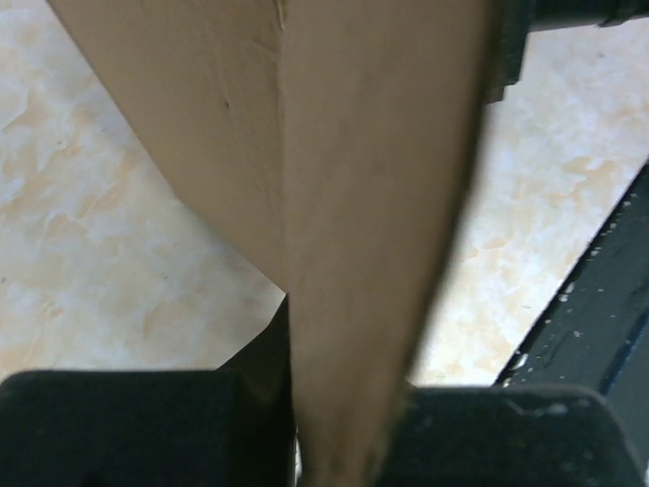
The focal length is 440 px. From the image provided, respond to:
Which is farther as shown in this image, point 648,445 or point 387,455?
point 648,445

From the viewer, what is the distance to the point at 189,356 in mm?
231

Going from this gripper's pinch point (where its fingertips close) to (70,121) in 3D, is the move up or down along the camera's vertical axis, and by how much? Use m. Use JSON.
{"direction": "up", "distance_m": 0.086}

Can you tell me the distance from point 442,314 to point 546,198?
12.3 centimetres

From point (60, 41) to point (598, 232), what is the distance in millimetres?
383

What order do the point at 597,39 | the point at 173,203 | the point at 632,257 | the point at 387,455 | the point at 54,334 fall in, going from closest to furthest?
the point at 387,455 → the point at 54,334 → the point at 173,203 → the point at 632,257 → the point at 597,39

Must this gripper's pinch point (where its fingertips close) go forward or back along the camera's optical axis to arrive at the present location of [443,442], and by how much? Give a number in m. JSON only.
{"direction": "back", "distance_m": 0.118}

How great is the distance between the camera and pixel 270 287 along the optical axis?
0.821ft

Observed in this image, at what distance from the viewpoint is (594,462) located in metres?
0.031

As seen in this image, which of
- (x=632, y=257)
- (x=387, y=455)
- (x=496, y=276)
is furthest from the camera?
(x=632, y=257)

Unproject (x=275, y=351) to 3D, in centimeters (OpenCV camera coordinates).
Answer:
(-1.0, 2.3, 9.1)

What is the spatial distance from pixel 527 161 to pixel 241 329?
0.236 metres

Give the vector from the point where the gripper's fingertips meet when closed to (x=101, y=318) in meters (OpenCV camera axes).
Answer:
(-0.109, 0.019, 0.072)

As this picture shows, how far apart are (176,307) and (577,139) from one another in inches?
12.48

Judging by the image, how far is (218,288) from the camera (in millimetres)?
241

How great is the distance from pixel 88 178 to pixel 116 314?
7.5 centimetres

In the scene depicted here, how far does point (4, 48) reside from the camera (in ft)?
0.748

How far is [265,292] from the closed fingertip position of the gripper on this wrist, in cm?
10.4

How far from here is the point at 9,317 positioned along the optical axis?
0.682 feet

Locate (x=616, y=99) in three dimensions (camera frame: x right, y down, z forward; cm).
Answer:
(23.7, -11.7, 36.4)

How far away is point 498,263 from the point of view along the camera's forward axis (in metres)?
0.301

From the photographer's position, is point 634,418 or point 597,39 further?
point 597,39

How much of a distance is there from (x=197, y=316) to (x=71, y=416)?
0.213 m

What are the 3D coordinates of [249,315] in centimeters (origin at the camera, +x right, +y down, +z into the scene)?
(-4.2, 4.0, 24.4)

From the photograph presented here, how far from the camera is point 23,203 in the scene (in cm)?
21.8

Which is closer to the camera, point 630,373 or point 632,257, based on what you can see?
point 630,373

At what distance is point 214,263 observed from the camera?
0.798 ft
